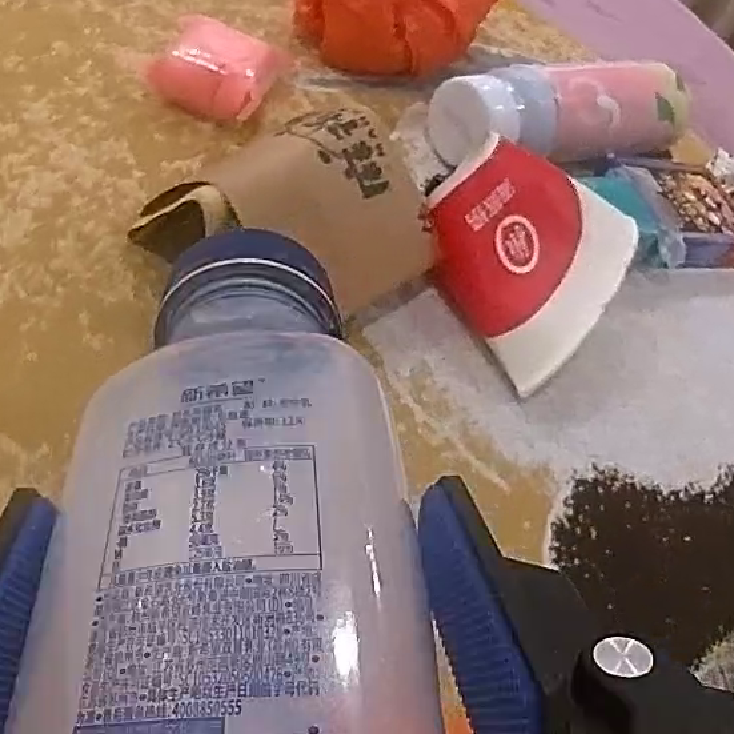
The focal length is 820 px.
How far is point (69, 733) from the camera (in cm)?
8.3
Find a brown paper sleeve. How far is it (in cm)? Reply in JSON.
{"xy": [323, 203], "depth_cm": 24.0}
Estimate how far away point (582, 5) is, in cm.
122.2
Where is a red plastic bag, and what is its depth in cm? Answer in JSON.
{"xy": [394, 4], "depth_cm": 34.1}
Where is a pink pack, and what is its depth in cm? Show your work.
Position in the image: (216, 69)
Edges: (167, 48), (265, 96)
Apparent span = √((265 - 167)² + (96 - 48)²) = 109 px
Actual span ≈ 4.1 cm
Depth = focal length × actual span / apparent span = 820 × 4.1 / 109 = 30.8 cm
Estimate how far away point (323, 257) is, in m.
0.236
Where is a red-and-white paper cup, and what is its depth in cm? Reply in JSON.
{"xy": [524, 244], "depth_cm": 26.9}
